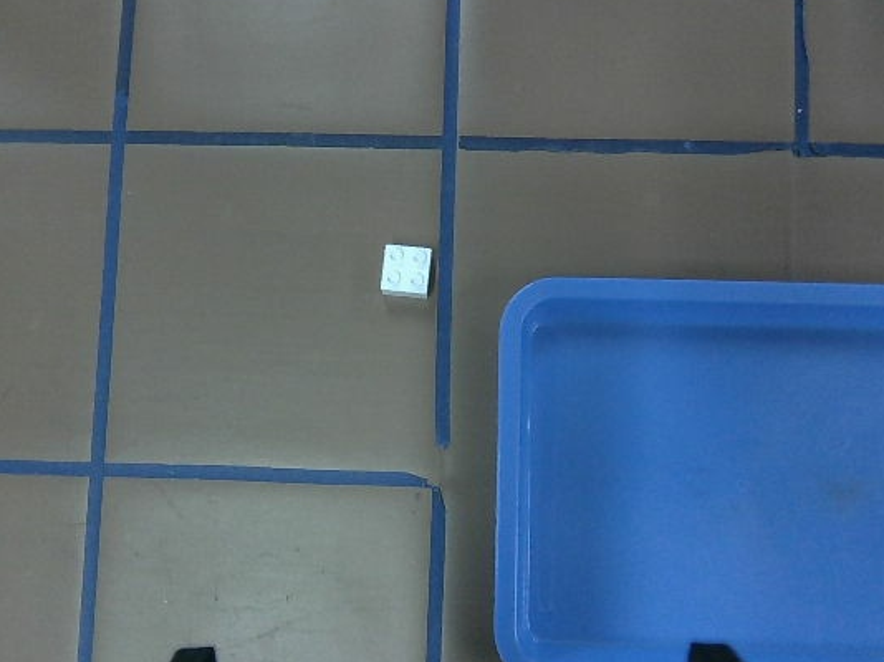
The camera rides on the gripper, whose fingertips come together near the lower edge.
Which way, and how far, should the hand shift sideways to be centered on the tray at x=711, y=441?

202 millimetres to the right

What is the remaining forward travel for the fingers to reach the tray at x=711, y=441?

362 millimetres

